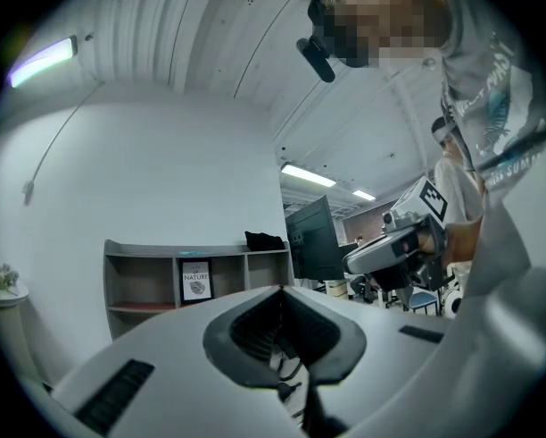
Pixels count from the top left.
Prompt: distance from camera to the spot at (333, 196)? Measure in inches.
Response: Depth: 149.2 inches.

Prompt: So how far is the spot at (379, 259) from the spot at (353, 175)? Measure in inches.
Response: It comes to 139.1 inches.

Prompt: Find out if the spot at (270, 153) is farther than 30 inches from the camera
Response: Yes

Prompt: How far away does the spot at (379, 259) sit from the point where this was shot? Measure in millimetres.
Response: It's roughly 121 millimetres from the lens.

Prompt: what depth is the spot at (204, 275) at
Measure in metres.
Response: It's about 0.581 metres away.

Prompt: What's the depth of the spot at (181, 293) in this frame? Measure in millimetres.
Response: Somewhere near 489 millimetres.

